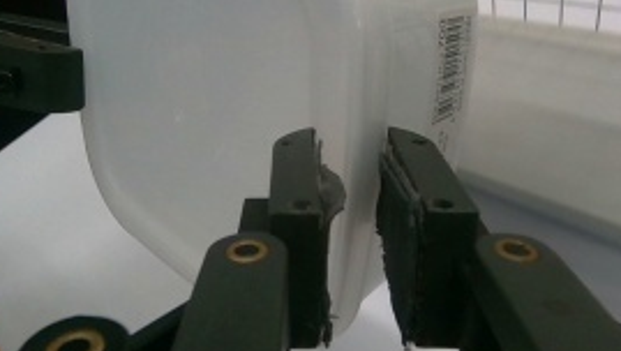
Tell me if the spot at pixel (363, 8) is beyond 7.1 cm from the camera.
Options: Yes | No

Yes

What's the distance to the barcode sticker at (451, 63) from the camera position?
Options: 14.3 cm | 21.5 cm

14.3 cm

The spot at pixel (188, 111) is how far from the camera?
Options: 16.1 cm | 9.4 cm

16.1 cm

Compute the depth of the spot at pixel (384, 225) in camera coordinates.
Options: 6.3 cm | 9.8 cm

9.8 cm

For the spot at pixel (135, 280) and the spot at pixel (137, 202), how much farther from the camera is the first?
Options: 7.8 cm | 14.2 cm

14.2 cm

